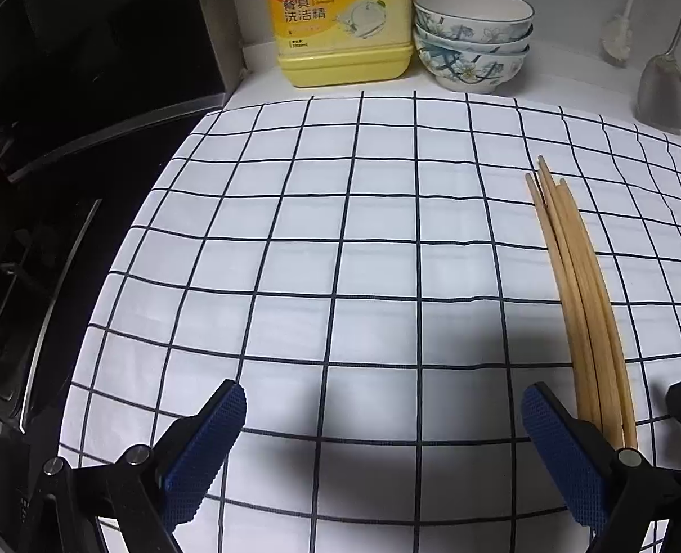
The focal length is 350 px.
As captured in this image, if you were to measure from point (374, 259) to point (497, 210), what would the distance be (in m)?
0.09

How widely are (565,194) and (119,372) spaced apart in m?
0.32

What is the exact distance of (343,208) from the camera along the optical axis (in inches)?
8.83

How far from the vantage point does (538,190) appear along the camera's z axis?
21.5 centimetres

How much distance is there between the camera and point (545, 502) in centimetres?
11.5

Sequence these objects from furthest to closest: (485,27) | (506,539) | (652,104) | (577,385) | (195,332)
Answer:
(652,104)
(485,27)
(195,332)
(577,385)
(506,539)

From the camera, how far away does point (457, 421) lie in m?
0.15

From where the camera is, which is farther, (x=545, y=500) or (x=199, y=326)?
(x=199, y=326)

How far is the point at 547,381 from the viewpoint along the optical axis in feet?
0.48

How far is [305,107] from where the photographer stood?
281 mm

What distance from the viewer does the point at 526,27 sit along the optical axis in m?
0.21

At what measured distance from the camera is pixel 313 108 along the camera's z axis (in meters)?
0.28

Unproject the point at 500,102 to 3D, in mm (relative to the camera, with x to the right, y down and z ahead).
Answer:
(140, -160, 259)

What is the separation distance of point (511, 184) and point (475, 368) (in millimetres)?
142

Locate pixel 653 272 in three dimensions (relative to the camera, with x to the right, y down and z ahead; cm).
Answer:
(21.8, -0.5, 16.8)

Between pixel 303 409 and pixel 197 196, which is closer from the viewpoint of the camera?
pixel 303 409

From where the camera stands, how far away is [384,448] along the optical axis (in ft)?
0.47

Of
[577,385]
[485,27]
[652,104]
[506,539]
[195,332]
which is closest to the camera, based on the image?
[506,539]

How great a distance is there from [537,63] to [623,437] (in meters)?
0.41

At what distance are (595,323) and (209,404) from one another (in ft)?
0.64

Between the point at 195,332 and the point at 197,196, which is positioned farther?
the point at 197,196

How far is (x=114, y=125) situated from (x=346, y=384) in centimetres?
45.0

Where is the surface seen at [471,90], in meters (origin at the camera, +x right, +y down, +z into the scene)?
(0.122, -0.183, 0.284)
